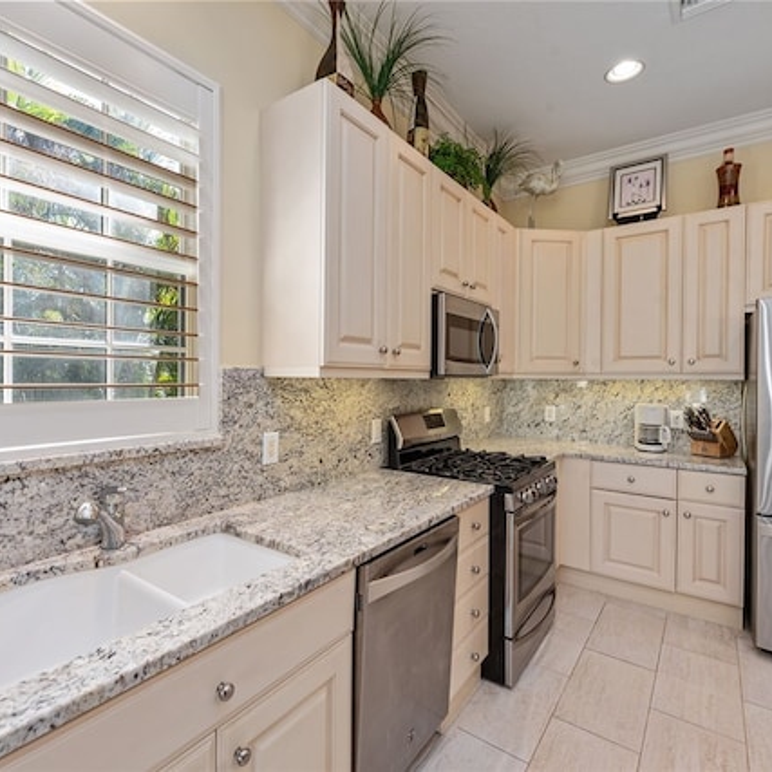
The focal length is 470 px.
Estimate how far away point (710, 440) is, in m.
2.820
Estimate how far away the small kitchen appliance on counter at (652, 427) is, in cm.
309.8
